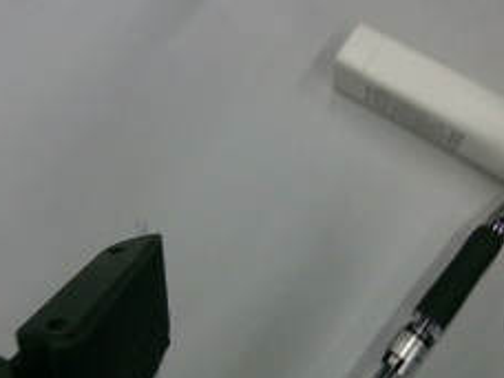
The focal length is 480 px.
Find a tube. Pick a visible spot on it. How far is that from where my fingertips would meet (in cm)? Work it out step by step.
Where the fingertips would meet: at (344, 255), depth ~ 11.2 cm
Tube: at (458, 116), depth ~ 15.9 cm
Forward = object depth - fingertip depth = 15.9 - 11.2 = 4.7 cm
Right of the fingertips ~ 4.3 cm
Down from the fingertips ~ -4.4 cm
Total distance = sqrt(forward**2 + right**2 + down**2) = sqrt(4.7**2 + 4.3**2 + (-4.4)**2) = 7.7 cm
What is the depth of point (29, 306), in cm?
16.5
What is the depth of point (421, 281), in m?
0.167
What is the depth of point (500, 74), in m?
0.187
